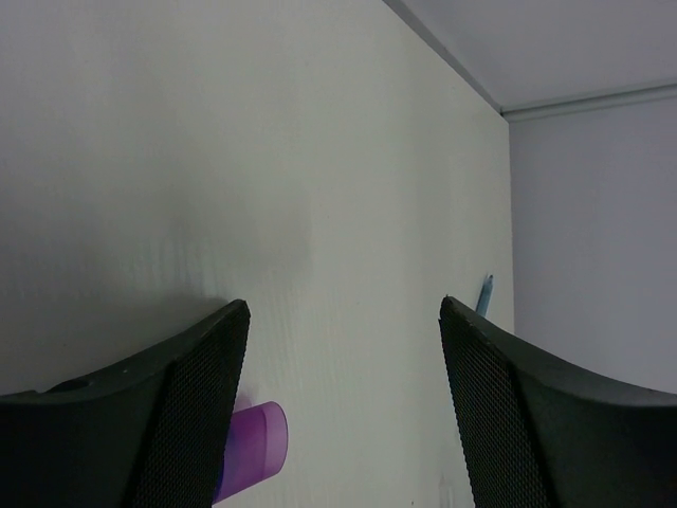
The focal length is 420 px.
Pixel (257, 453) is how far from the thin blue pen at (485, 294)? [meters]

0.440 m

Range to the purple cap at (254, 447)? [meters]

0.138 m

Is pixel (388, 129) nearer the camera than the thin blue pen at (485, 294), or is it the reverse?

pixel (388, 129)

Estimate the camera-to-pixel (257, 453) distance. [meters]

0.138 m

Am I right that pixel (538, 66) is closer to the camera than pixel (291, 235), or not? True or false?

false

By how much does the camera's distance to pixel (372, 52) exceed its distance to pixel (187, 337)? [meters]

0.149 m

